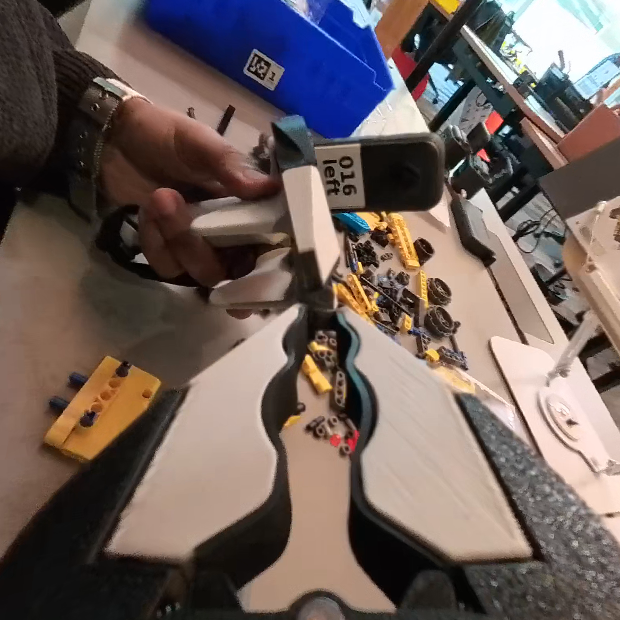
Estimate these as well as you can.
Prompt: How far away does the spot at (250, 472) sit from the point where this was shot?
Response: 7.4 cm

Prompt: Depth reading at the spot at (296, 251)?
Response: 15.4 cm

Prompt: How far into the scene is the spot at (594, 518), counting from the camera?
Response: 6.4 cm

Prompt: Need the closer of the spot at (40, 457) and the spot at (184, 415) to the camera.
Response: the spot at (184, 415)

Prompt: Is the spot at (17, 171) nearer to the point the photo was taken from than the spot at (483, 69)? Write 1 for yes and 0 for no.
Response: 1

